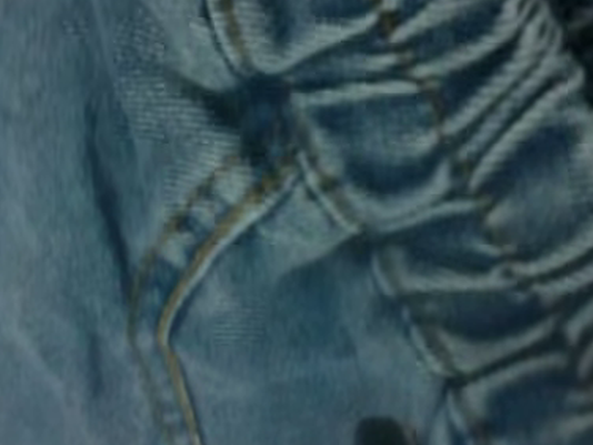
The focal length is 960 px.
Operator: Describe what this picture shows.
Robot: A close-up of blue denim fabric with a curved double line of tan stitching on the left and a gathered, puckered band on the right.
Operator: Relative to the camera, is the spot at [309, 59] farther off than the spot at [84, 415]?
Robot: No.
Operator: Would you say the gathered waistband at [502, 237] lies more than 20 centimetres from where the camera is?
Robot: No.
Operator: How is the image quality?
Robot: The picture is dim and somewhat blurry.
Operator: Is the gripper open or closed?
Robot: Can't tell from this view
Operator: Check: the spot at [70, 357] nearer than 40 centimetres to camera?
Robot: Yes.
